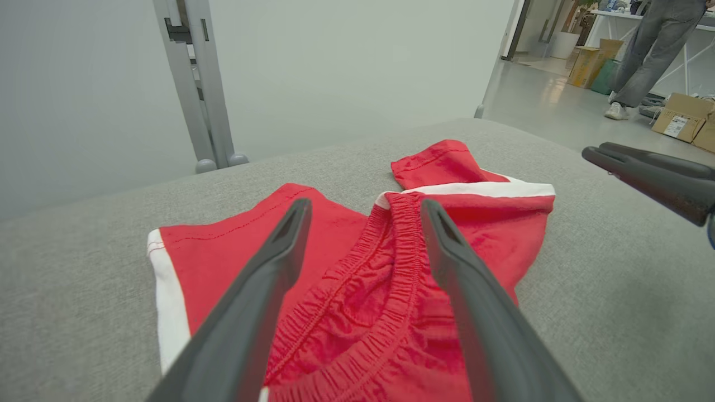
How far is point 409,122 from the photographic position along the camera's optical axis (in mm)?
866

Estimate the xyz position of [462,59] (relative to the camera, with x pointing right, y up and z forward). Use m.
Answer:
(0.337, 0.424, 0.860)

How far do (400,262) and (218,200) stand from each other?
0.598 ft

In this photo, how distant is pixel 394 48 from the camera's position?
2.290ft

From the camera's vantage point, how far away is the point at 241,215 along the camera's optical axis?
9.11 inches

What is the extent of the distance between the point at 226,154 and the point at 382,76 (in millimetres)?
437

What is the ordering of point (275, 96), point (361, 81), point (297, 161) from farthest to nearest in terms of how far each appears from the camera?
point (361, 81) → point (275, 96) → point (297, 161)

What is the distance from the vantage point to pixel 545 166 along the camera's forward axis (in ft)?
1.299

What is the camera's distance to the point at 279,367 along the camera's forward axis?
0.142 m

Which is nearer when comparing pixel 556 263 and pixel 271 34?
pixel 556 263

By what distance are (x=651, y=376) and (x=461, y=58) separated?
890 mm

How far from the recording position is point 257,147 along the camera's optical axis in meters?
0.626

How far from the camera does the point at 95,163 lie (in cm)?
46.0

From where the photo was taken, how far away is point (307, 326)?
0.158 m

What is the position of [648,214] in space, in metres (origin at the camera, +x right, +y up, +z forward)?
(0.364, -0.028, 0.322)

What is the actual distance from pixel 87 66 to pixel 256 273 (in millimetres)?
544

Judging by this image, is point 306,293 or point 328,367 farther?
point 306,293

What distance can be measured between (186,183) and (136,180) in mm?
334

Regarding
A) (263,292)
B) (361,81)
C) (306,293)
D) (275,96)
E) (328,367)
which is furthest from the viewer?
(361,81)

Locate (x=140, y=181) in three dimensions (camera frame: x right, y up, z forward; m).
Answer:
(-0.421, 0.020, 0.516)

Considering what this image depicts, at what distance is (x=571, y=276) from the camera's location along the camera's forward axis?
223 millimetres

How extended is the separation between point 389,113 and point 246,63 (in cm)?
41.7

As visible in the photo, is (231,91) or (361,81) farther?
(361,81)
